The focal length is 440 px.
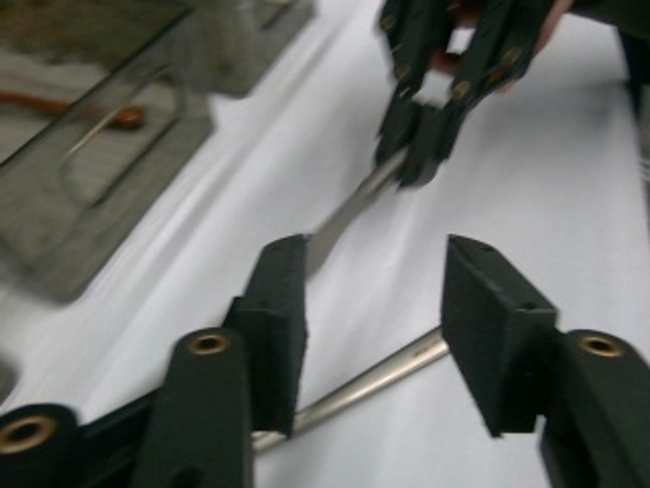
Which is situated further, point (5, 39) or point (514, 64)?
point (5, 39)

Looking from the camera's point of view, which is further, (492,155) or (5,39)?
(5,39)

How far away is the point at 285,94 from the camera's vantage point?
31.6 cm

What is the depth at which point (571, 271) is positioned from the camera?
0.729ft

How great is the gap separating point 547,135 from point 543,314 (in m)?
0.259

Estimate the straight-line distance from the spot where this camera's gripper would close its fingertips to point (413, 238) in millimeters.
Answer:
128

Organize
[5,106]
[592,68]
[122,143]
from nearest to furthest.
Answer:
1. [122,143]
2. [5,106]
3. [592,68]

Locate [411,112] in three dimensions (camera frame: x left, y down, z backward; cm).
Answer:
(-3.8, -5.8, -19.3)

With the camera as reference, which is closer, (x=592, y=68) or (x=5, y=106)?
(x=5, y=106)

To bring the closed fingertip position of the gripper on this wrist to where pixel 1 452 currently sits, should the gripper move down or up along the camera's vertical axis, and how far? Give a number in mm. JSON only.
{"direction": "down", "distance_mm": 17}

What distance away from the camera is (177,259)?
22.8cm

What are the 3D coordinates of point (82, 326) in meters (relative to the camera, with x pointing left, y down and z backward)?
(0.111, 0.038, -0.205)

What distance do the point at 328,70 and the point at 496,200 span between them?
0.166 metres

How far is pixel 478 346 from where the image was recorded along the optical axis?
82mm

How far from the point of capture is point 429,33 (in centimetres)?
19.6

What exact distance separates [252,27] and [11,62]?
0.196m

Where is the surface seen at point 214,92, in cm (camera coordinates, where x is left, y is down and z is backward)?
(7.9, -10.8, -31.8)

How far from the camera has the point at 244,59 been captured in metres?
0.298

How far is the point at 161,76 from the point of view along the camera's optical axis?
0.750ft

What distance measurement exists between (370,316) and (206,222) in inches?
4.09

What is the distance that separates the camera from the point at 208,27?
10.91 inches

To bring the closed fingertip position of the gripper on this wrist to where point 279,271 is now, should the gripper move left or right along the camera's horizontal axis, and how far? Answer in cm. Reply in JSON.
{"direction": "left", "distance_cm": 2.2}

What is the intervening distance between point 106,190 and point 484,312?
0.628ft

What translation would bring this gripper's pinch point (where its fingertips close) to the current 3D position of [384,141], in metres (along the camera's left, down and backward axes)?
(-0.015, -0.054, -0.086)

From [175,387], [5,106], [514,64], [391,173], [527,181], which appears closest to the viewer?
[175,387]

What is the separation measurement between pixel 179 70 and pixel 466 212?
0.578 feet

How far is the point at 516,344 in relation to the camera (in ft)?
0.235
